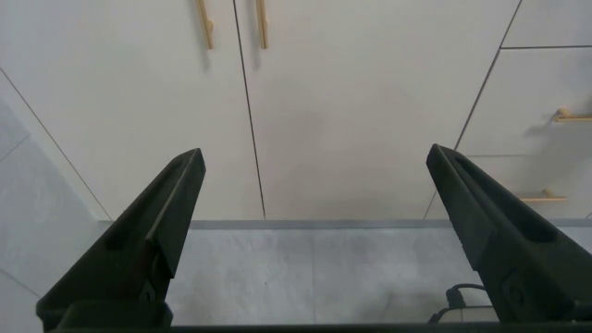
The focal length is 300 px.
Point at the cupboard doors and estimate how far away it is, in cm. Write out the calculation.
Position in the image: (370, 102)
Edge pixels: (252, 109), (468, 109)
Apparent size = 468 - 252 = 216 px
Real size ~ 38.5 cm
Depth = focal length * real size / apparent size = 300 * 38.5 / 216 = 53.5 cm
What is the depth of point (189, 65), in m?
0.472
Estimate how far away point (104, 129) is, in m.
0.551
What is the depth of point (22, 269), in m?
0.551
